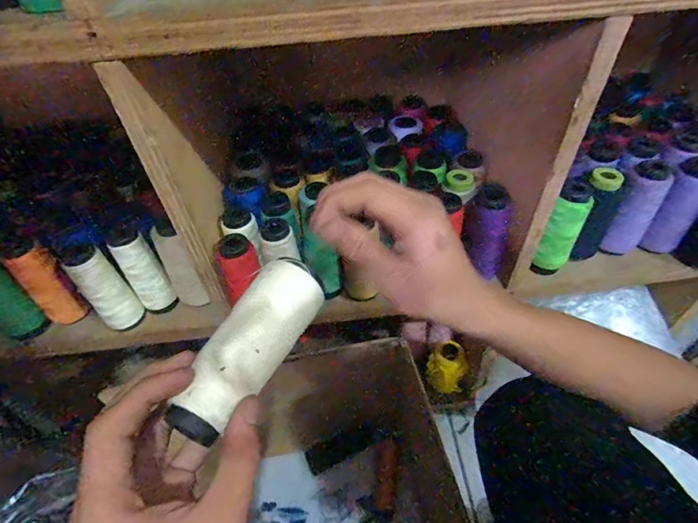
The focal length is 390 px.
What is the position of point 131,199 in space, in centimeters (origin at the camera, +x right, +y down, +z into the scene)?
(-22.2, -6.3, 39.4)

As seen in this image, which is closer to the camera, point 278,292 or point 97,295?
point 278,292

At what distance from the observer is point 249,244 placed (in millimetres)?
394

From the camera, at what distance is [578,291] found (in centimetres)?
53.3

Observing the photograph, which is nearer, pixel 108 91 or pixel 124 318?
pixel 108 91

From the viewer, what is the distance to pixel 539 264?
467mm

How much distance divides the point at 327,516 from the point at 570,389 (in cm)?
47.7

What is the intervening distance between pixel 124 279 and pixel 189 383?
28.5 cm

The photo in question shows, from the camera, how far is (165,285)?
445 mm

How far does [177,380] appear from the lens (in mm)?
197

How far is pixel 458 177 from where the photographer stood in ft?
1.442

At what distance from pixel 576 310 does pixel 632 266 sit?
0.291ft

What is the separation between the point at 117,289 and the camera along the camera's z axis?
0.424 metres

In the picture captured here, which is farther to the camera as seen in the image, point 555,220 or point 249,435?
point 555,220

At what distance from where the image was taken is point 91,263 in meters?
0.394

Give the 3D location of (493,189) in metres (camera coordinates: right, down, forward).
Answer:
(0.160, -0.080, 0.428)

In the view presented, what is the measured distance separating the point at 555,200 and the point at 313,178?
0.874 feet

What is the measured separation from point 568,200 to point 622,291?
232mm

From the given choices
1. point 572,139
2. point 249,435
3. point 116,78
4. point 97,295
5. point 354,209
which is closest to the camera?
point 249,435

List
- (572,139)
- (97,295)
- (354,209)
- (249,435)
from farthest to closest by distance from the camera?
(97,295), (572,139), (354,209), (249,435)

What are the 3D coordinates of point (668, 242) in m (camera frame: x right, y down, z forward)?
(0.408, -0.024, 0.494)

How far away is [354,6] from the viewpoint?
242 mm

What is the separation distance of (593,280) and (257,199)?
45.0 cm
